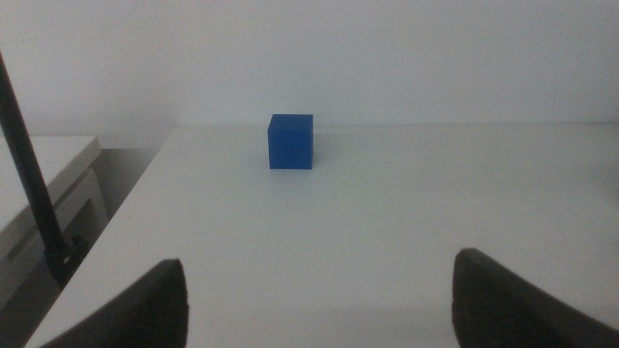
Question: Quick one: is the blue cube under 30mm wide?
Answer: No

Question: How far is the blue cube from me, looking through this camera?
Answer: ~512mm

